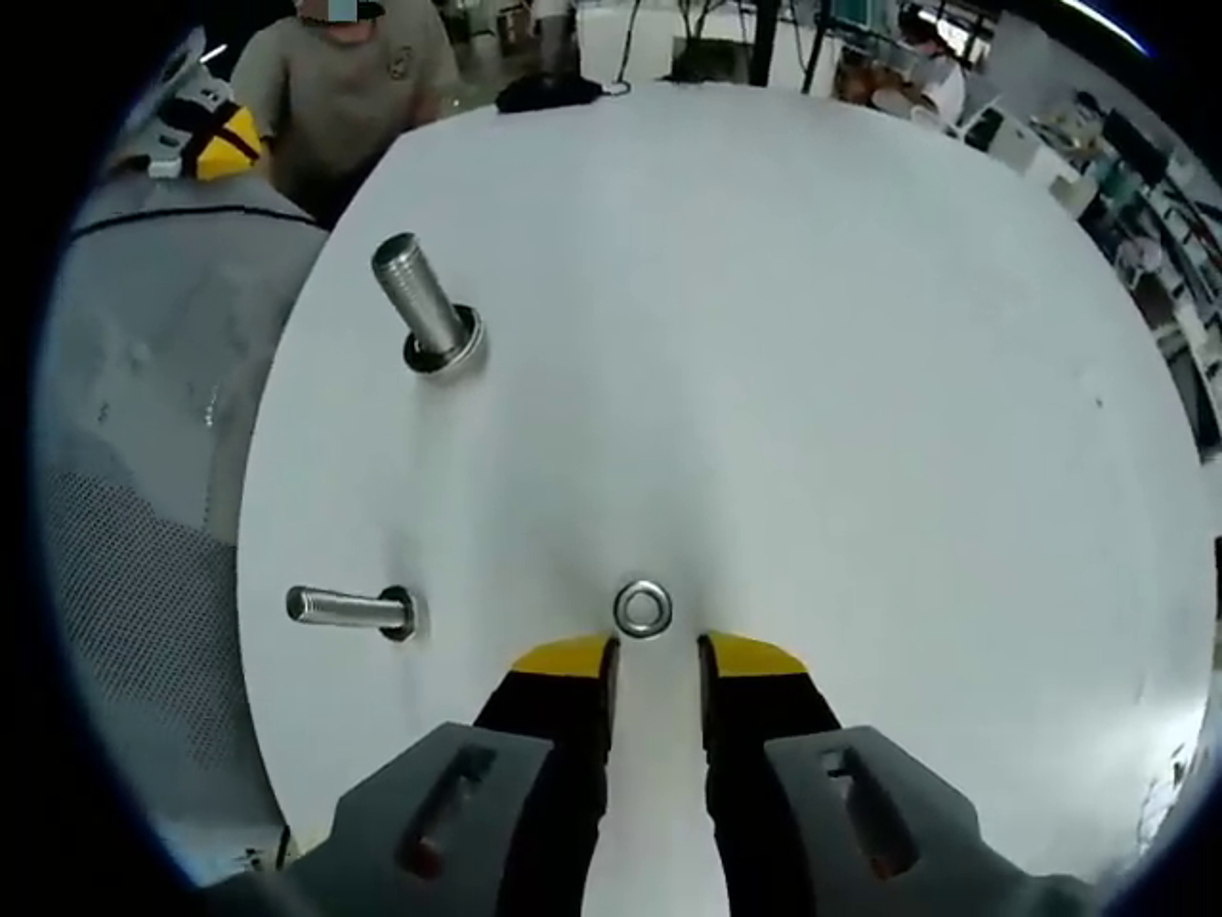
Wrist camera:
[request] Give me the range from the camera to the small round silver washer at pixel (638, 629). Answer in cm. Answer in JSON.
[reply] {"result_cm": 12.7}
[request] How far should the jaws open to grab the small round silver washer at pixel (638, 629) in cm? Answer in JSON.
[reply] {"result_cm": 1.9}
